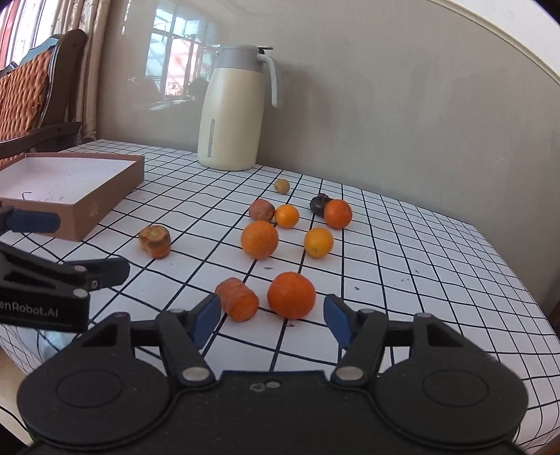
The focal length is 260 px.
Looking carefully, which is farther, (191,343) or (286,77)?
(286,77)

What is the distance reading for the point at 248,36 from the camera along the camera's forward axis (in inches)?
20.18

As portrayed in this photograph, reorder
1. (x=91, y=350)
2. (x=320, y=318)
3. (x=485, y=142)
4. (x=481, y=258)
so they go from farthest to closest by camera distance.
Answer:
(x=485, y=142)
(x=481, y=258)
(x=320, y=318)
(x=91, y=350)

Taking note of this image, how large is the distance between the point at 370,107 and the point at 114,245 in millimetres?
583

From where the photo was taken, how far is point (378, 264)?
0.315 meters

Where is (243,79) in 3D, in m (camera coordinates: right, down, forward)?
(-0.059, -0.315, 0.452)

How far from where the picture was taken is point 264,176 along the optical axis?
21.64 inches

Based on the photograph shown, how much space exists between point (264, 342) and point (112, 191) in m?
0.290

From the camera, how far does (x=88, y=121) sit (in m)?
0.668

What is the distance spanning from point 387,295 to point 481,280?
220 mm

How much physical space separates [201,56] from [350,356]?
748 mm

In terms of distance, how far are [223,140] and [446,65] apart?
0.569 metres

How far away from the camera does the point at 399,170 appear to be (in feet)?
1.889

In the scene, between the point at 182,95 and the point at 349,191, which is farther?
the point at 182,95

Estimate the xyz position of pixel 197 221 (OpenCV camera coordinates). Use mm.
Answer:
(-100, -22, 336)

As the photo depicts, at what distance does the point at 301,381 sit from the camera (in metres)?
0.055

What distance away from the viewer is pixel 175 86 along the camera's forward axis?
2.005ft

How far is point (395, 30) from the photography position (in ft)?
1.384

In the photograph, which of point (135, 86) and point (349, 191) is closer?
point (349, 191)

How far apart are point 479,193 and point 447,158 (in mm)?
142

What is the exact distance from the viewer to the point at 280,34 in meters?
0.496

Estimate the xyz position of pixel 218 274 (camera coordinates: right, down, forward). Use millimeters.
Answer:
(-53, 36, 251)

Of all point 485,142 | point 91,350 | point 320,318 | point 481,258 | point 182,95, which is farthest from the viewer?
point 182,95
